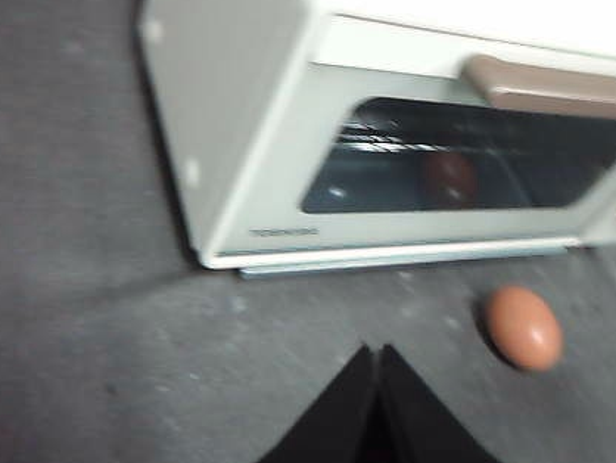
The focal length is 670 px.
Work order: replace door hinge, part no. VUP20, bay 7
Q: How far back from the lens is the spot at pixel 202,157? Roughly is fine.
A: 0.36 metres
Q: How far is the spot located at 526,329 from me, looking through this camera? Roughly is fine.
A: 0.44 metres
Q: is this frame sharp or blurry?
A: It's blurry, with soft edges across the frame.
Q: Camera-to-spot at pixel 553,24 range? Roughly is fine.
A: 0.31 metres
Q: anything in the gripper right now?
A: Nothing visible
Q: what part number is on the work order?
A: The part number is VUP20.
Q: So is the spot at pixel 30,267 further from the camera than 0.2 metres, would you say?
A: yes
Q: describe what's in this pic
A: A white Toshiba toaster oven with a brownish handle sits on a dark grey surface, with a reddish-brown egg-shaped object in front of it and dark gripper tips at the bottom edge.
